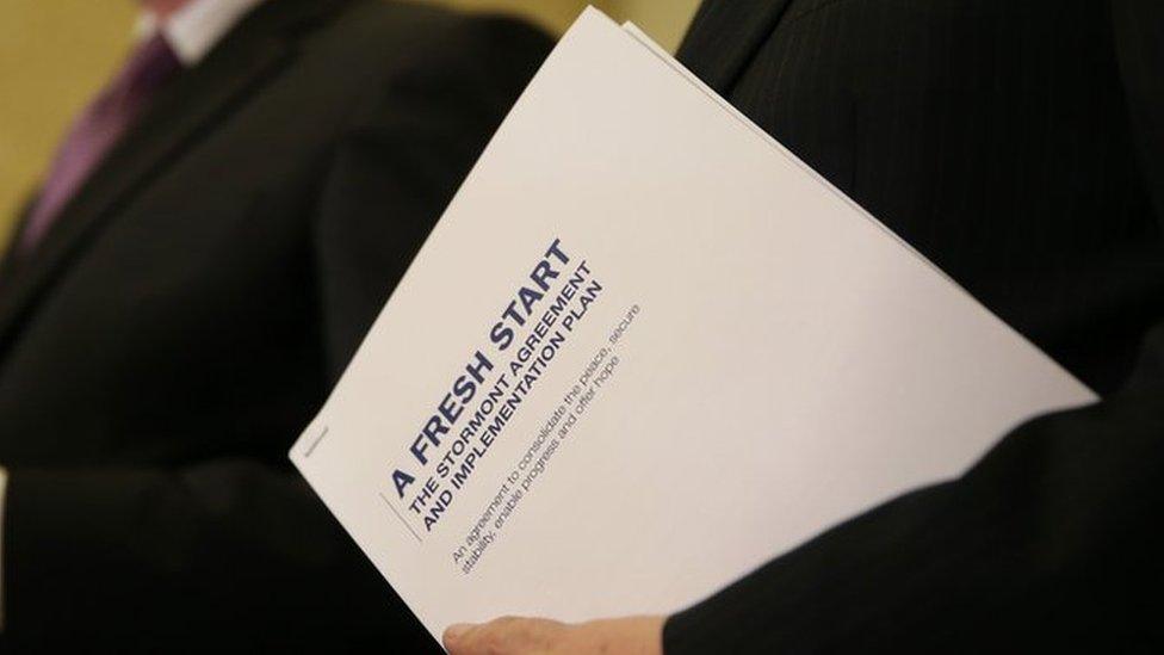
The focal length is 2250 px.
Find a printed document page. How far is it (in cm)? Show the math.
Location: (649, 362)
Opposite edges: (291, 451), (959, 290)
Size in pixels = √((959 - 291)² + (451 - 290)²) = 687 px
True size ≈ 26.5 cm
Distance = focal length × true size / size in pixels = 2250 × 26.5 / 687 = 86.8 cm
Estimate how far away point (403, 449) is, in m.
0.925
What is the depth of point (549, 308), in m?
0.877
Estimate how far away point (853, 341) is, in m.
0.835
